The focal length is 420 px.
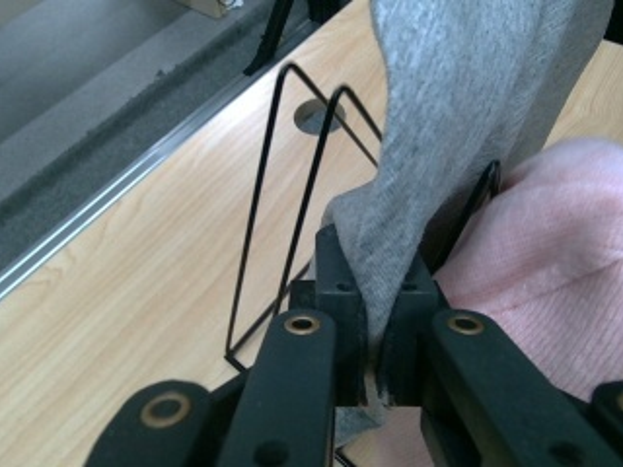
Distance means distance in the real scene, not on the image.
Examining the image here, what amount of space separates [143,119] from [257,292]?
1.13 m

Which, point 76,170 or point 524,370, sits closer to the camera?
point 524,370

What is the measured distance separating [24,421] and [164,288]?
122 mm

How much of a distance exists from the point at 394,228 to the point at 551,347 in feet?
0.21

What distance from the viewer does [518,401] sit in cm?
5.5

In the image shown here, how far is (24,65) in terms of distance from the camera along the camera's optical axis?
1442mm

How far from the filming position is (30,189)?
1.16 m

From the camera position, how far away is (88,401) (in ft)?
0.93

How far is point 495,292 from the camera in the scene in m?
0.12

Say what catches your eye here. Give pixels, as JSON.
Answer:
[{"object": "rack", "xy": [293, 195]}, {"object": "tabletop", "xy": [316, 117]}]

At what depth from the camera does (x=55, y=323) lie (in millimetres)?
315

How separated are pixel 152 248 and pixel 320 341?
30.1cm

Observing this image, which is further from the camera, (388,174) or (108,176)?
(108,176)

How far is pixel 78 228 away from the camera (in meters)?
1.07

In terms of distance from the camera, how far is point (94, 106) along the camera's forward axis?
1311 mm

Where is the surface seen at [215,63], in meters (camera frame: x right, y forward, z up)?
(-0.313, 1.376, 0.555)

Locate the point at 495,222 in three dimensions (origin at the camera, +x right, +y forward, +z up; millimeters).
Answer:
(57, 129, 3)

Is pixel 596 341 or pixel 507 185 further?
pixel 507 185
